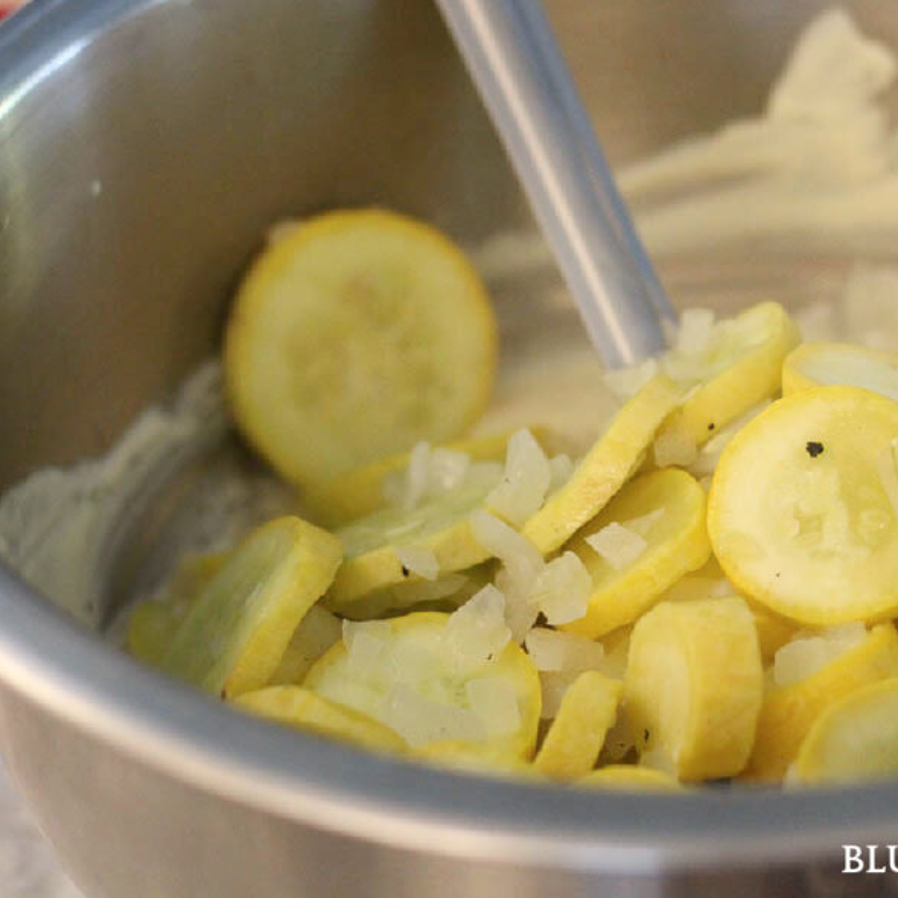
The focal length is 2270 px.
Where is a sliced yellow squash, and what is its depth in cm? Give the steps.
Pixel: (356, 344)
Endpoints: (241, 426), (469, 265)
Apparent size = √((469 − 241)² + (426 − 265)²) = 279 px
True size ≈ 4.8 cm
Depth = focal length × true size / apparent size = 2270 × 4.8 / 279 = 39.1 cm
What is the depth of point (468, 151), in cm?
39.9
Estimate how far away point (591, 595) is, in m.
0.32
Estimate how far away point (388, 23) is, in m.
0.38
